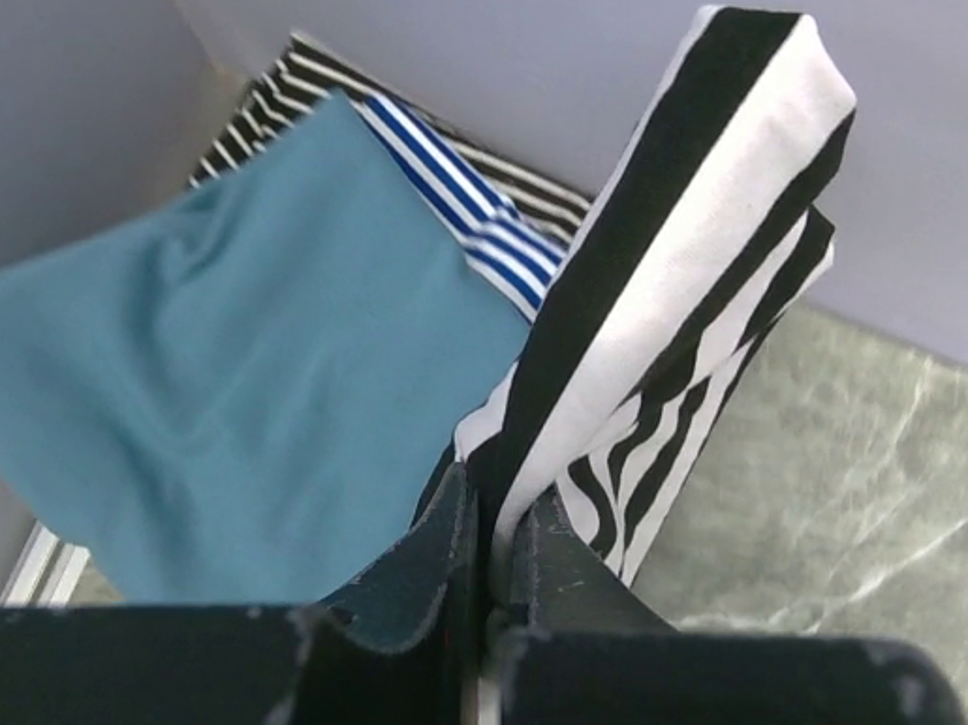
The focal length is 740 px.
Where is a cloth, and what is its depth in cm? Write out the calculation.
Location: (218, 389)
Edge pixels: (41, 520), (426, 206)
Size in pixels = √((426 - 41)² + (520 - 206)²) = 497 px
True size ≈ 17.4 cm
Depth = focal length × true size / size in pixels = 740 × 17.4 / 497 = 25.9 cm
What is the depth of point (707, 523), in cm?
34.9
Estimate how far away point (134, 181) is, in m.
0.354
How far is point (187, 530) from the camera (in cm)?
25.9
